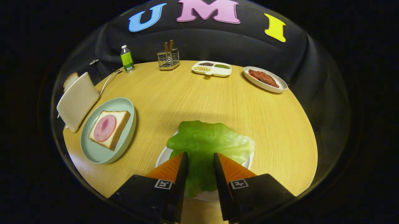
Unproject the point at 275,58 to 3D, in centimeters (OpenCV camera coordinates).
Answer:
(47.8, -42.7, 42.5)

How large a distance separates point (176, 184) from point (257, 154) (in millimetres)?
148

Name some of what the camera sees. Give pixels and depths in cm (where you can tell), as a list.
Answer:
- bread slice (123, 120): 17.7 cm
- white plate (163, 159): 14.0 cm
- cream toaster (77, 99)
- green bottle (127, 58): 36.4 cm
- pale green plate (96, 152)
- wire utensil holder (169, 58)

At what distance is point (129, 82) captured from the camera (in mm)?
356

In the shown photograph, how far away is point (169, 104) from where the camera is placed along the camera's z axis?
9.62 inches

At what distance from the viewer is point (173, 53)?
410 mm

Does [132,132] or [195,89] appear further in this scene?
[195,89]

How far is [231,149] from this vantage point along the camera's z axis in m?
0.15

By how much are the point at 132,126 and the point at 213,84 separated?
0.27m

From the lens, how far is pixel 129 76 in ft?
1.35

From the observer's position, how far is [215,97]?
10.53 inches

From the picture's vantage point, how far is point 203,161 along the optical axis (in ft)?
0.44

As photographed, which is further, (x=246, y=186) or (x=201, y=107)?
(x=201, y=107)

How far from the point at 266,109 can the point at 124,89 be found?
503 millimetres

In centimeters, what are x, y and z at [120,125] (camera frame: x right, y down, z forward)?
(-17.5, 2.2, 16.7)

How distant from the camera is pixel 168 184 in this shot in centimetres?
6.1

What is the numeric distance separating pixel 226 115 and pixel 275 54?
2.086 feet
